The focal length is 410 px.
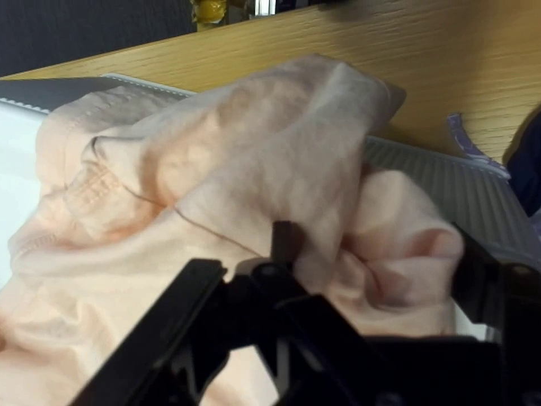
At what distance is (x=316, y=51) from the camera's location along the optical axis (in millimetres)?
333

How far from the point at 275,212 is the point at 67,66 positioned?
0.385 m

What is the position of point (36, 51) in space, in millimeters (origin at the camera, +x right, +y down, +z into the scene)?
(-756, -491, 1387)

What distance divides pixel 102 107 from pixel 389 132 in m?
0.210

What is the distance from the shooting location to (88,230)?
0.636 feet

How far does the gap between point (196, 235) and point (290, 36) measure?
0.238 meters

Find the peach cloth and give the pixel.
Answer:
(250, 152)

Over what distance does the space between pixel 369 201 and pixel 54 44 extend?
58.31 inches

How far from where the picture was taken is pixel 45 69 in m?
0.450

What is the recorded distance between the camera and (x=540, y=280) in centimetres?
11.7

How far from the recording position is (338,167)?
15.6 centimetres

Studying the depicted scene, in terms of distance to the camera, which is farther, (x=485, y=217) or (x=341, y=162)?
(x=485, y=217)

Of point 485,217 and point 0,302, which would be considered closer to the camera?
point 485,217

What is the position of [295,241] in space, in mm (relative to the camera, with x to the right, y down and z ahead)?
(9, 14, 146)

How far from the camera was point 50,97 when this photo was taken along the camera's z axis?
0.244 m

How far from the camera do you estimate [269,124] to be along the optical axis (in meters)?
0.177

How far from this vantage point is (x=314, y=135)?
15.9 centimetres

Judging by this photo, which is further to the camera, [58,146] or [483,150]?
[483,150]
